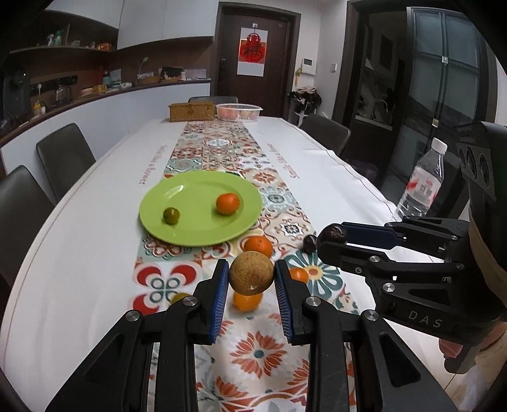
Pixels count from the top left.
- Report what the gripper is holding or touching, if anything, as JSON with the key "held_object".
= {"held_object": "round brown item"}
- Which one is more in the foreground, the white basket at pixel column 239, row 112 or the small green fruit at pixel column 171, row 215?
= small green fruit
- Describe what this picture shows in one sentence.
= A black gripper holds a round brown item over a long white table with a patterned runner, a green plate of fruit, more small fruits, two containers and a clear bottle.
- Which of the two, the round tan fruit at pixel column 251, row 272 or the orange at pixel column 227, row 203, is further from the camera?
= orange
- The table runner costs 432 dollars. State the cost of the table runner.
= 432 dollars
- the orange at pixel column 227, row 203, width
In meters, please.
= 0.039
